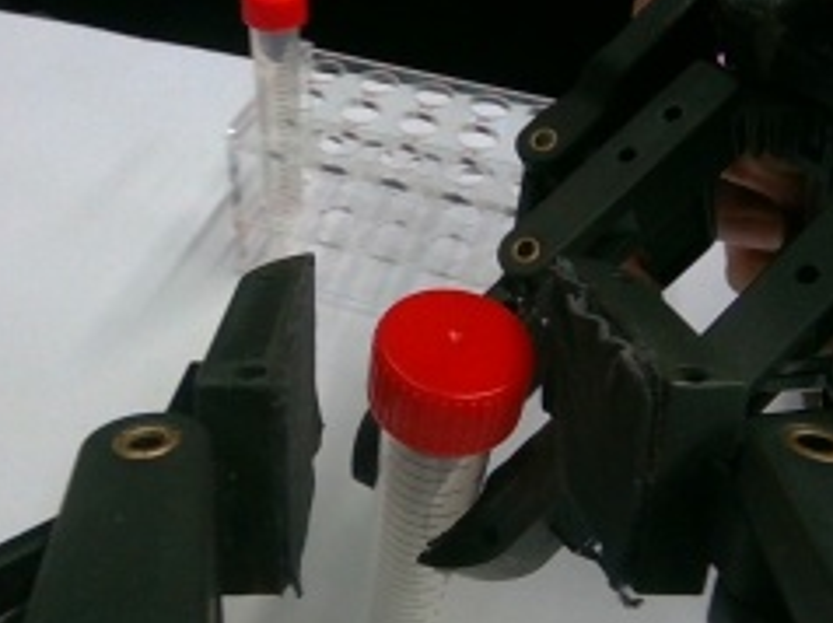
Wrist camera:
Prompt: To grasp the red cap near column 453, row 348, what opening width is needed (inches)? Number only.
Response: 0.8

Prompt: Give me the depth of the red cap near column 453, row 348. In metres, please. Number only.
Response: 0.098

